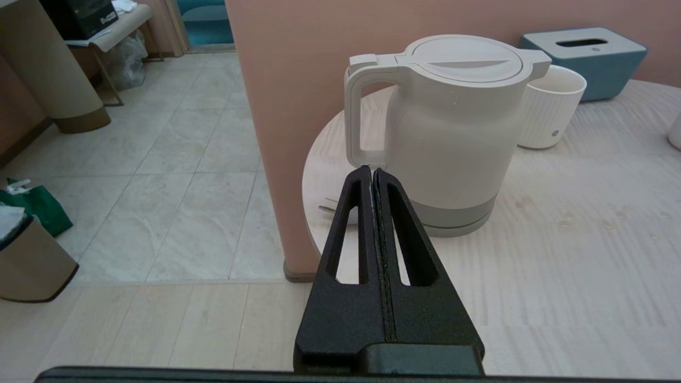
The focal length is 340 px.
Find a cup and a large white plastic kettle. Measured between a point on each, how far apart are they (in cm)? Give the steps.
Cup: at (564, 94), depth ≈ 44.4 cm
Large white plastic kettle: at (459, 75), depth ≈ 28.4 cm
Difference in the image plane ≈ 19.5 cm
Depth difference = 44.4 - 28.4 = 16.0 cm
Distance = √(difference in the image plane² + depth difference²) = √(19.5² + 16.0²) = 25.2 cm
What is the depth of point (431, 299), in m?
0.08
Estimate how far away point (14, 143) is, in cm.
176.3
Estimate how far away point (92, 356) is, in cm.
104.6
